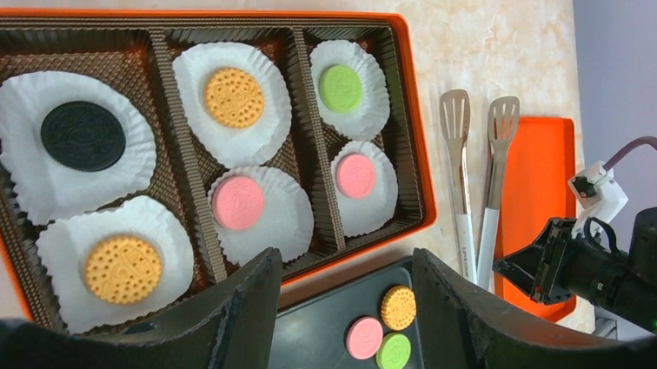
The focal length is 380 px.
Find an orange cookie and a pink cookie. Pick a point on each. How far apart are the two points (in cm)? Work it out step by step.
Orange cookie: pixel (123, 260), depth ≈ 26.4 cm
Pink cookie: pixel (238, 194), depth ≈ 30.5 cm
Difference across the image ≈ 8.5 cm
Depth difference = 30.5 − 26.4 = 4.1 cm
Straight-line distance = √(difference across the image² + depth difference²) = √(8.5² + 4.1²) = 9.4 cm
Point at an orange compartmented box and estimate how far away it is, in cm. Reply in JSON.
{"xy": [116, 47], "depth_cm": 25.4}
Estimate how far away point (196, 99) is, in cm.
28.9
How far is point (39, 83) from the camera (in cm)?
23.8
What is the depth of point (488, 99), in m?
0.50
